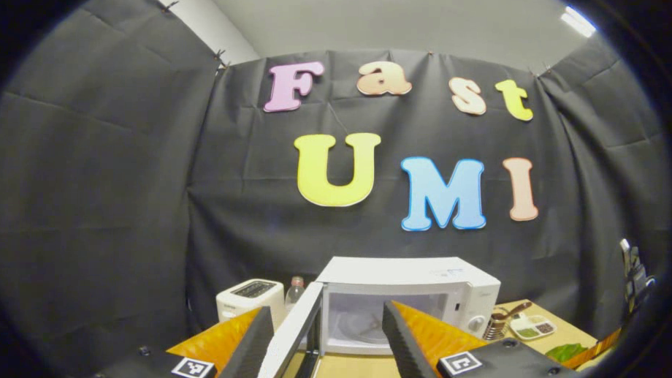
Is the surface at (266, 254) nearer to the camera than the surface at (337, 265), or the other way round? -> surface at (337, 265)
Is the surface at (278, 227) nearer to the camera than the surface at (315, 360), or the other way round? -> surface at (315, 360)
Is the surface at (463, 126) nearer to the camera than the surface at (155, 221), or the other way round? -> surface at (155, 221)
